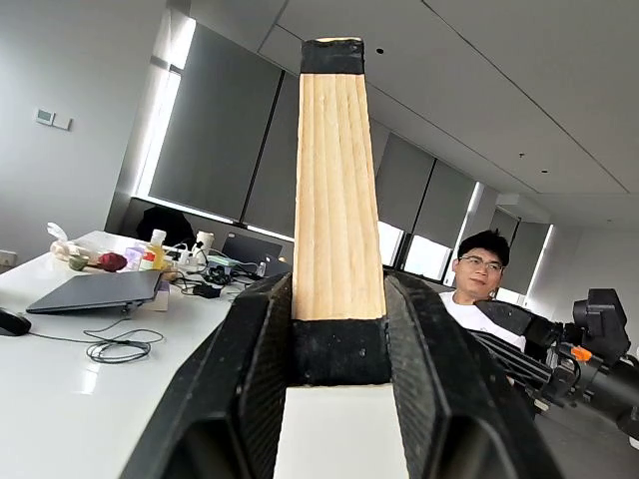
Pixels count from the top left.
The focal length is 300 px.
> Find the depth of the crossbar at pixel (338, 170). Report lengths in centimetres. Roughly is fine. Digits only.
12
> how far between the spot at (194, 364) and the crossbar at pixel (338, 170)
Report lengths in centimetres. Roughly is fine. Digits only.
8
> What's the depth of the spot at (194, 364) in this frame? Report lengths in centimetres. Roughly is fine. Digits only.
6
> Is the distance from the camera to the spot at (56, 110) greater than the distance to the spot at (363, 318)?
Yes.
